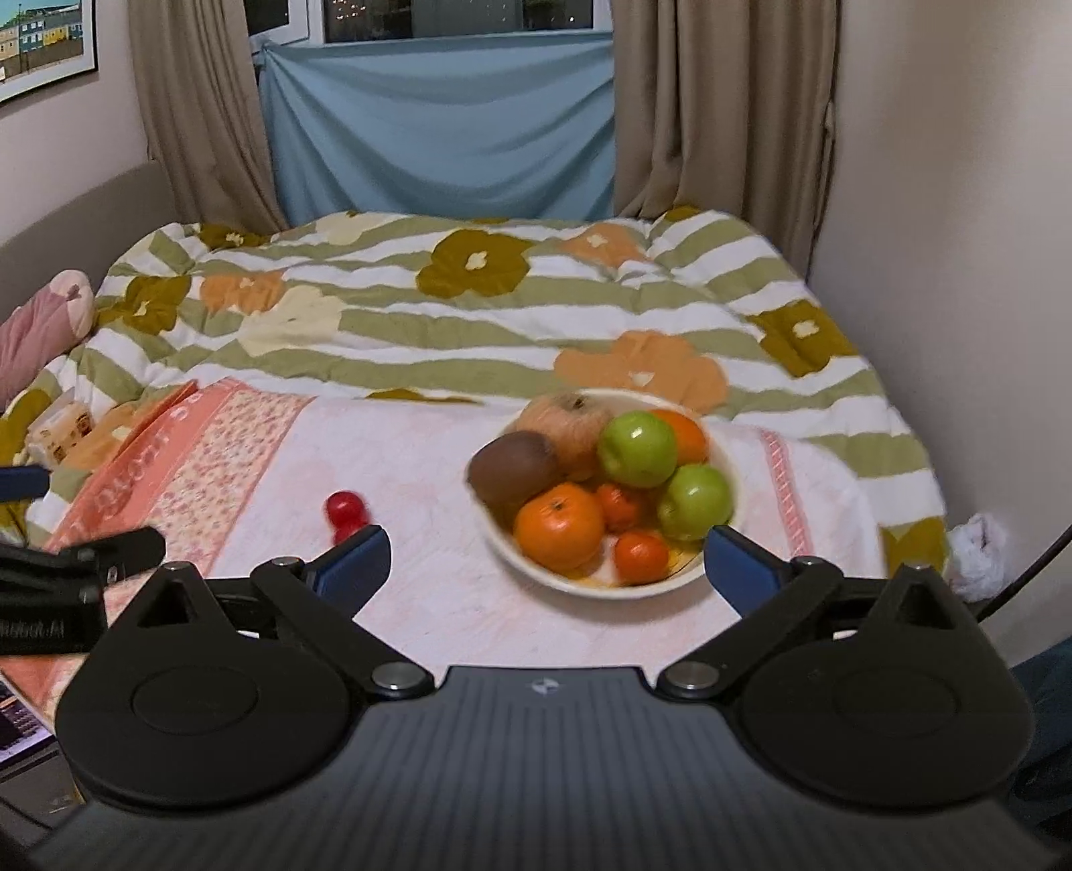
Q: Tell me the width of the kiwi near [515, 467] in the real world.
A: ~6.0 cm
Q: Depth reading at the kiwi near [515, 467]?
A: ~31.4 cm
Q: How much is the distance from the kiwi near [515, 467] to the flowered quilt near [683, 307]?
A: ~66.9 cm
